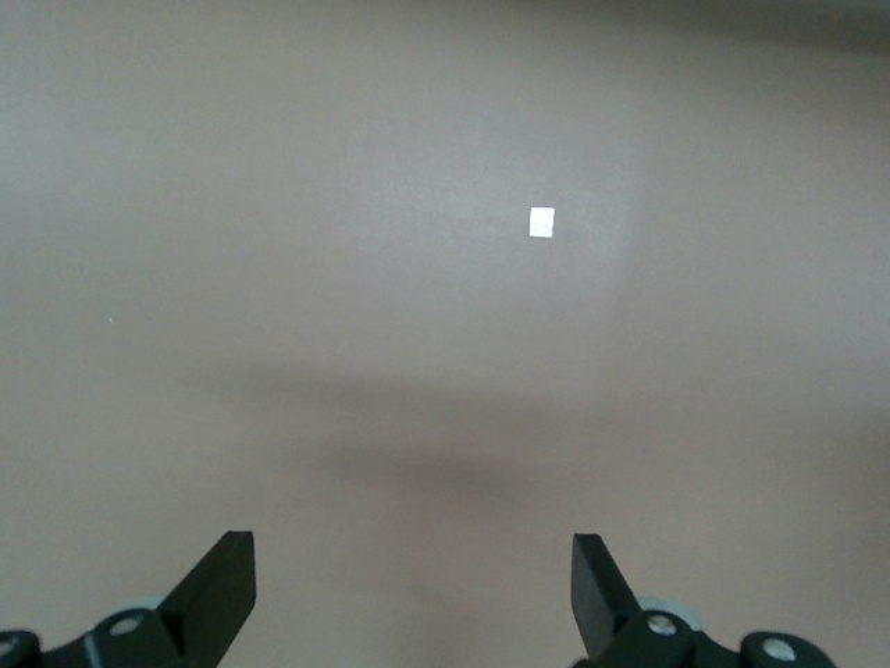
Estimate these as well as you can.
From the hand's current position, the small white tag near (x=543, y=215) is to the right.
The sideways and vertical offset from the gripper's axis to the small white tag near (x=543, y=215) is 4.2 in right and 6.1 in up.
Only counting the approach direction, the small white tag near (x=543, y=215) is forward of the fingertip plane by 16.0 in.
